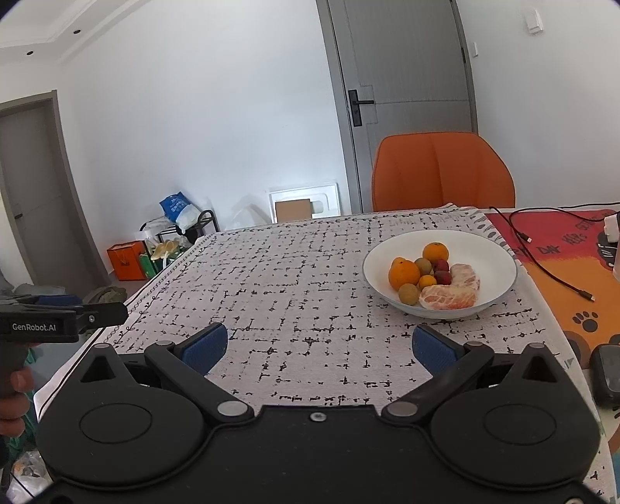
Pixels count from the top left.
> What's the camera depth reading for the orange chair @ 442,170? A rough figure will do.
84 cm.
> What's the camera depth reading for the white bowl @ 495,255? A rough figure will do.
35 cm.
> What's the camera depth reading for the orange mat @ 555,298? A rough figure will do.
29 cm.
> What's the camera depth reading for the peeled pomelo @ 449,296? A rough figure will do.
30 cm.
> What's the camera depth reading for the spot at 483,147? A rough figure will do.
78 cm.
